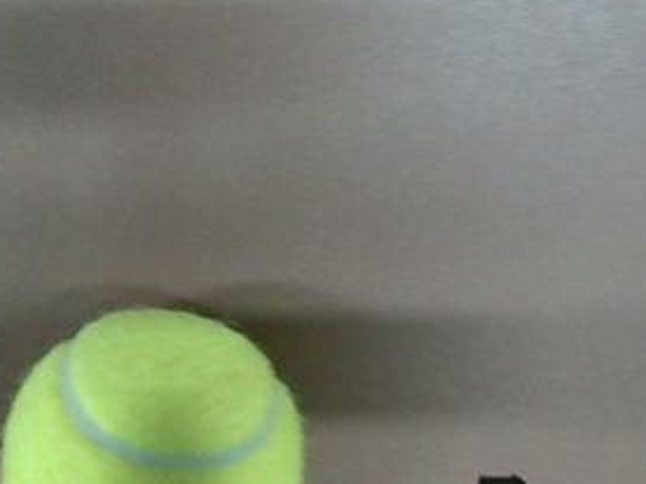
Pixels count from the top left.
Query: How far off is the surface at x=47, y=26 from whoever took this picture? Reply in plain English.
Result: Relative to the camera, the surface at x=47, y=26 sits at a depth of 21.9 centimeters.
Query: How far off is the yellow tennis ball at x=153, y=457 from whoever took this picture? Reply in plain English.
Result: Relative to the camera, the yellow tennis ball at x=153, y=457 sits at a depth of 18.7 centimeters.
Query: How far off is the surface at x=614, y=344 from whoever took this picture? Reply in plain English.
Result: Relative to the camera, the surface at x=614, y=344 sits at a depth of 24.4 centimeters.
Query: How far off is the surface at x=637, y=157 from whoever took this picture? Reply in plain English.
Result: Relative to the camera, the surface at x=637, y=157 sits at a depth of 23.2 centimeters.
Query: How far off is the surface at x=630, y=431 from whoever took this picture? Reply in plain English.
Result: Relative to the camera, the surface at x=630, y=431 sits at a depth of 25.0 centimeters.
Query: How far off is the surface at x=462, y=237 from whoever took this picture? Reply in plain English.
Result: Relative to the camera, the surface at x=462, y=237 sits at a depth of 23.6 centimeters.
